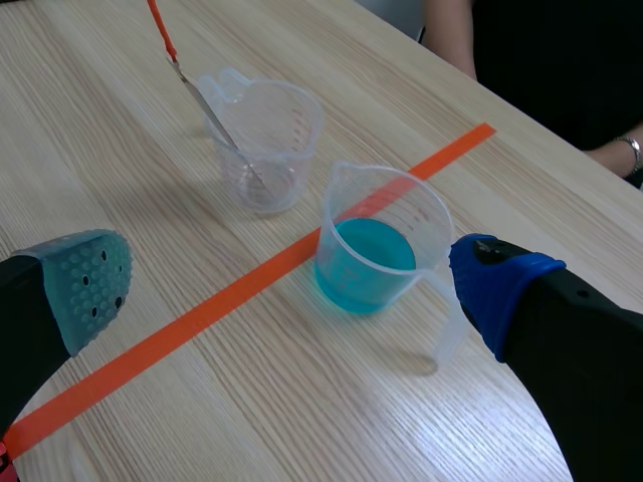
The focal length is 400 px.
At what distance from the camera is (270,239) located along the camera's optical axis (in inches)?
14.02

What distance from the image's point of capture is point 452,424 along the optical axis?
0.28 m

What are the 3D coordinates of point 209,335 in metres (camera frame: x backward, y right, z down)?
(-0.300, -0.090, 0.074)

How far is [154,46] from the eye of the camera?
0.50 m

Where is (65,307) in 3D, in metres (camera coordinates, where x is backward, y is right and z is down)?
(-0.086, -0.058, 0.015)

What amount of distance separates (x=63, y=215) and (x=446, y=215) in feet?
1.07

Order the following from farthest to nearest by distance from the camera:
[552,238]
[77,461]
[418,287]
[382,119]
[382,119] → [552,238] → [418,287] → [77,461]

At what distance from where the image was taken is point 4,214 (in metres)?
0.34

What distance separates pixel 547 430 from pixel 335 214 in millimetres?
229

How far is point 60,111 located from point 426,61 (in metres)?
0.46

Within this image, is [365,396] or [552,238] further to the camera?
[552,238]

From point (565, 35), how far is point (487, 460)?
586mm

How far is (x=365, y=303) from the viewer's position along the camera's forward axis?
30.1 cm

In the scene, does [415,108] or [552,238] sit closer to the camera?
[552,238]

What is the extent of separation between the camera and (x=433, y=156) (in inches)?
17.49

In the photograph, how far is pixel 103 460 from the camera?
0.25m

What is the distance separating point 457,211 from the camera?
40.3 cm

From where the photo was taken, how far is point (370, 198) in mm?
316

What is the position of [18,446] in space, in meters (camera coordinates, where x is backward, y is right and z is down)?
(-0.246, -0.196, 0.132)

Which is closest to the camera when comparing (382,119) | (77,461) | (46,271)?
(46,271)

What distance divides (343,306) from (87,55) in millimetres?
439

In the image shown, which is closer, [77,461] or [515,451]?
[77,461]

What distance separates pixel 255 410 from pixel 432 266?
0.523ft
